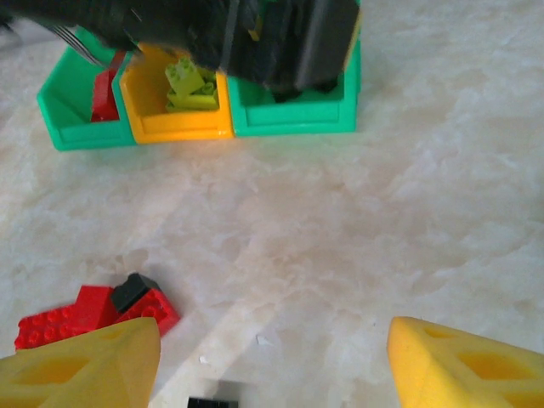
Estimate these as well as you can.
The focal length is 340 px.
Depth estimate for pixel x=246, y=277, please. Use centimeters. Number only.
29.8
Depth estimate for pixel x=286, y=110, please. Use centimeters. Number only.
32.0
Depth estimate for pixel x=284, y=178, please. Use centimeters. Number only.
33.9
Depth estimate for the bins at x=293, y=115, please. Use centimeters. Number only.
32.0
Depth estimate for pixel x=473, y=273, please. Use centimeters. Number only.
25.2
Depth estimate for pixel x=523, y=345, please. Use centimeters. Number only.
22.3
